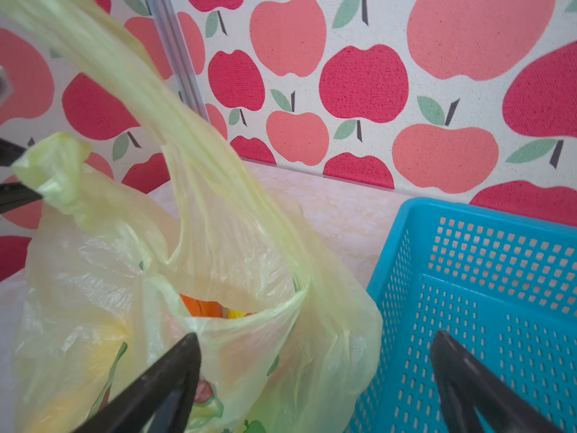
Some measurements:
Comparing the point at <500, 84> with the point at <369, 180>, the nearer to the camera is the point at <500, 84>.
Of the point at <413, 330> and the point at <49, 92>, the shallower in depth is the point at <413, 330>.
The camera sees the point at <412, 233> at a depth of 12.1 inches.
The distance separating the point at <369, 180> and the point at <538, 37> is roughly 13.6 inches.
